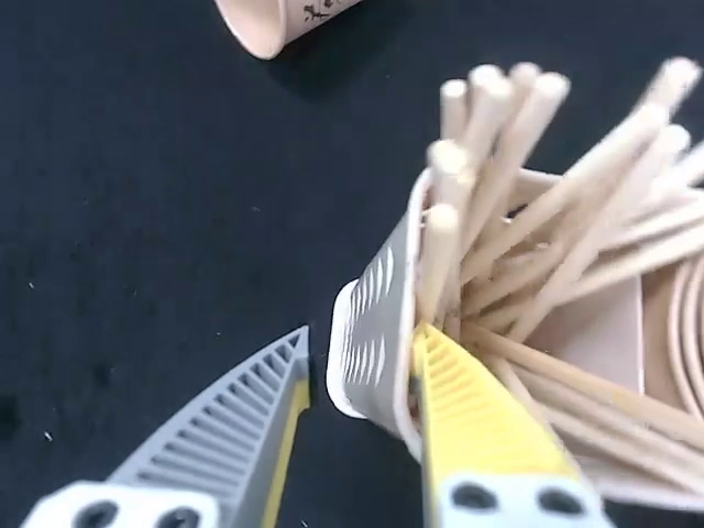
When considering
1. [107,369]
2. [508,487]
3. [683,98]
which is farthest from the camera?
[683,98]

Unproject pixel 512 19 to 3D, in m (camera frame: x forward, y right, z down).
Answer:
(0.335, 0.115, -0.159)

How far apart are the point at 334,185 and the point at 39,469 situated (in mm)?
203

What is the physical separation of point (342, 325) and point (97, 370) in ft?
0.404

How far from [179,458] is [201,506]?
1.7cm

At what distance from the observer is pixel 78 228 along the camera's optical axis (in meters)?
0.259

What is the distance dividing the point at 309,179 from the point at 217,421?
20.4 centimetres

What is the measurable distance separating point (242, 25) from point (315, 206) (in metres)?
0.115

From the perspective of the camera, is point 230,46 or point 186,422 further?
point 230,46

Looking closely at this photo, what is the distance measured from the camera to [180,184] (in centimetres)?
27.3

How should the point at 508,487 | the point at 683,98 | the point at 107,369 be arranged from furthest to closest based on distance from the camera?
the point at 683,98 → the point at 107,369 → the point at 508,487

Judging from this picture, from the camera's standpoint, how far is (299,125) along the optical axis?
0.957ft

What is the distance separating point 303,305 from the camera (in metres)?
0.268

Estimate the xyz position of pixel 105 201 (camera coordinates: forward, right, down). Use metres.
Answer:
(0.265, -0.124, -0.030)

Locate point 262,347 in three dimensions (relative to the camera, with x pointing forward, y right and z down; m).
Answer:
(0.260, -0.040, 0.046)

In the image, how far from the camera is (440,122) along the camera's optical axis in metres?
0.307

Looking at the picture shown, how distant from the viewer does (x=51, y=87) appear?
0.274 m

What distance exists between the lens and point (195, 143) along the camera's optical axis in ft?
0.917

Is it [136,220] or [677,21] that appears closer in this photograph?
[136,220]

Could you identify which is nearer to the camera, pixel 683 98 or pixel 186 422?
pixel 186 422

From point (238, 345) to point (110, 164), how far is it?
0.120 m

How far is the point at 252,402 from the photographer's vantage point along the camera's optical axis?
0.331ft

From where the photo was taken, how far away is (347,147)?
293 millimetres
